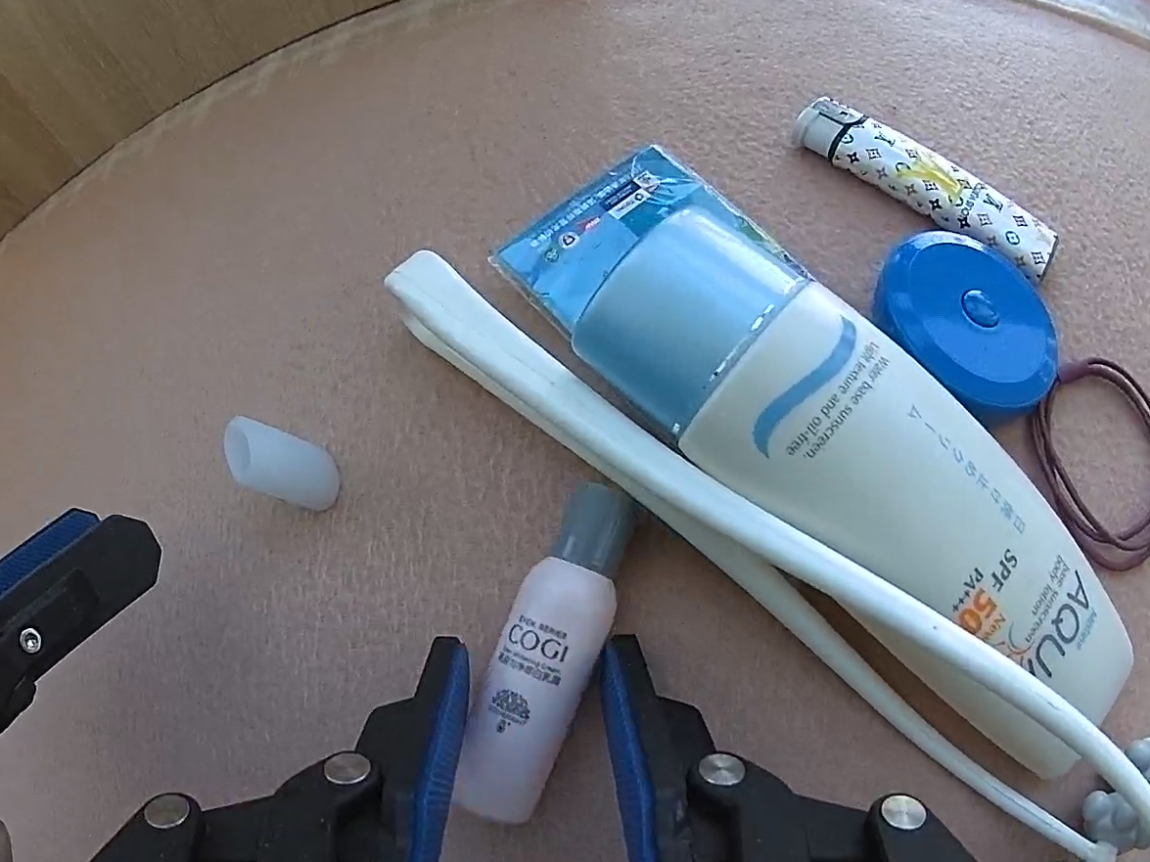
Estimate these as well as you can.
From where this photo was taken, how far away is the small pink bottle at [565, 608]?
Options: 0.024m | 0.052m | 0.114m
0.114m
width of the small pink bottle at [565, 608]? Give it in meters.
0.019m
